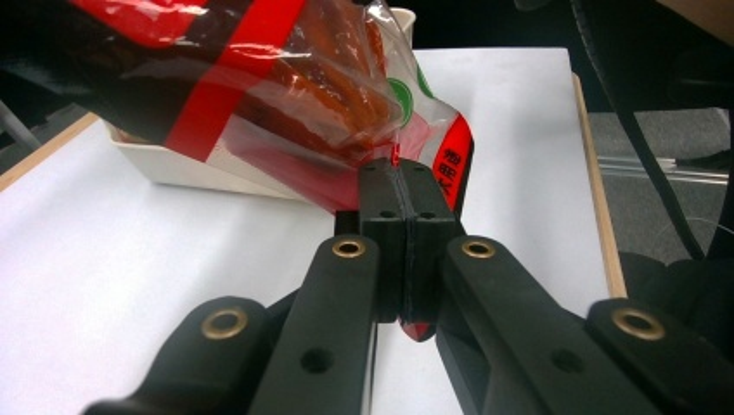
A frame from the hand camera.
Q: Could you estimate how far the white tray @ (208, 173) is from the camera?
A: 282 millimetres
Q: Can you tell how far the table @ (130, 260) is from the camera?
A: 269 millimetres
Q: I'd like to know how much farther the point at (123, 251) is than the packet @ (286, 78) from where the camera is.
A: 182 millimetres
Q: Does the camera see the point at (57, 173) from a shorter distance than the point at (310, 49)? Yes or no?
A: no
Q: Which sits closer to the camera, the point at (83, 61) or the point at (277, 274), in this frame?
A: the point at (83, 61)
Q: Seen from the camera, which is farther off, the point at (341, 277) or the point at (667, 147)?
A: the point at (667, 147)
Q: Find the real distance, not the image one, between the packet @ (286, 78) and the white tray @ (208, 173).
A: 213 millimetres
